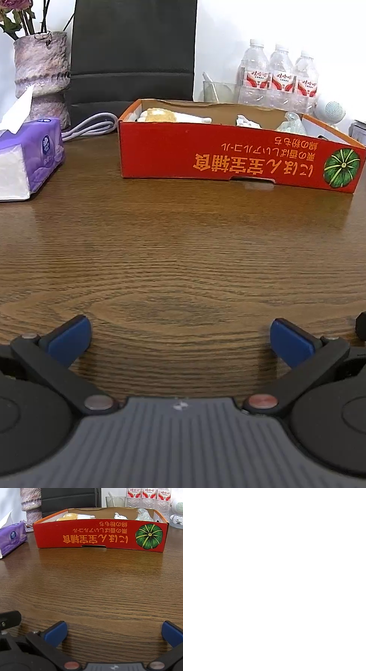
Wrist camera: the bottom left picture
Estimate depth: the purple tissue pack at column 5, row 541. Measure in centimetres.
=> about 36.1cm
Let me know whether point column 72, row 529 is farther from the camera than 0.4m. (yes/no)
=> no
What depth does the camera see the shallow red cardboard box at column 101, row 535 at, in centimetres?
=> about 31.2cm
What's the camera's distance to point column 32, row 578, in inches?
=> about 10.0in
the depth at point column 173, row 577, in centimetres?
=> about 21.7cm
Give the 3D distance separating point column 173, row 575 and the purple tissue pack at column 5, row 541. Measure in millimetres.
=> about 432mm
